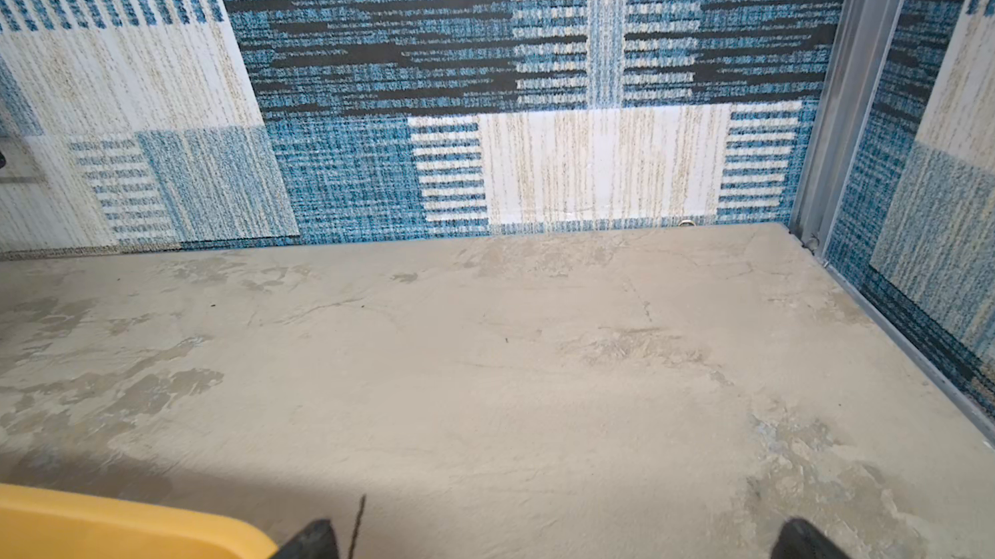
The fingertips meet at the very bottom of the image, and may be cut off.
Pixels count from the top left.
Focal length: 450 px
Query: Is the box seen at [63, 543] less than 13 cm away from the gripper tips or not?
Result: Nope.
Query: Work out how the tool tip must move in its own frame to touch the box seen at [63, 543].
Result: Left by 17.8 cm, then down by 5.8 cm, then forward by 4.3 cm.
